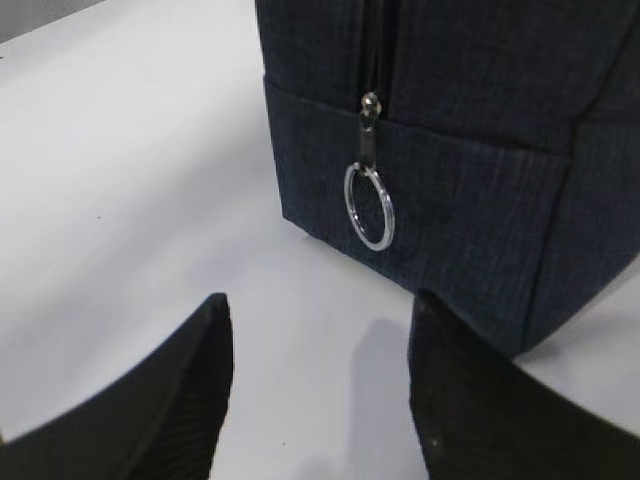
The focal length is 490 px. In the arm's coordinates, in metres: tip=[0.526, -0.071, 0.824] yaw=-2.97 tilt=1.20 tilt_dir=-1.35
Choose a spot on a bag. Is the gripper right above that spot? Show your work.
Bag: at (456, 137)
Spot straight below the gripper: (343, 448)
Error right in the image ≈ 0.042 m
Error up in the image ≈ 0.048 m
Image right, in the arm's axes = (cos(yaw), sin(yaw)) = (cos(-2.97), sin(-2.97)) = (-0.985, -0.171)
Image up, in the arm's axes = (-sin(yaw), cos(yaw)) = (0.171, -0.985)
Move = error right × image right + error up × image up = 0.042 × (-0.985, -0.171) + 0.048 × (0.171, -0.985) = (-0.033, -0.054) m
New position = tip + move = (0.526, -0.071) + (-0.033, -0.054) = (0.493, -0.125) m
Distance to move = √((-0.033)² + (-0.054)²) = 0.063 m
Lined up (within 0.02 m)? 0.063 ≥ 0.02, so no
